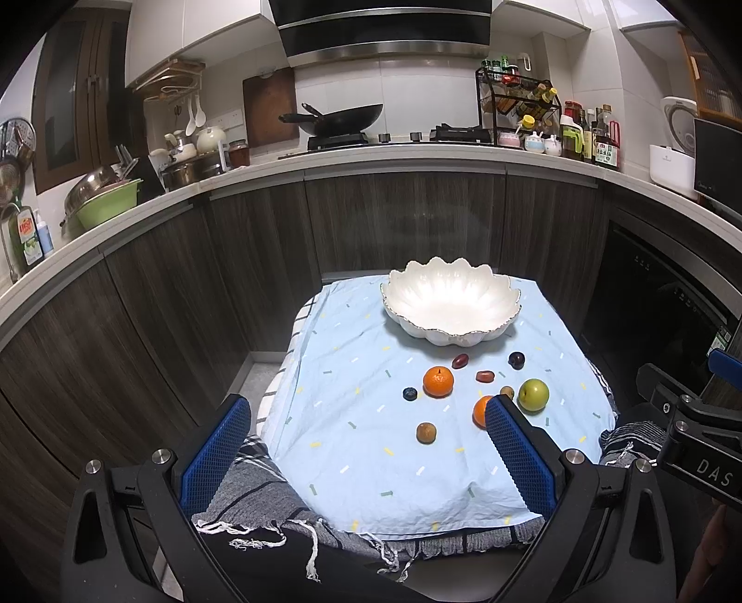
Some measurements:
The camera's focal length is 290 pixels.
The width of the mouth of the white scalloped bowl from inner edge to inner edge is 10.7 in.
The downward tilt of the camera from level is 31°.
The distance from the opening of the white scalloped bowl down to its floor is 2.3 in.
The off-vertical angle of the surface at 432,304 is 85°.
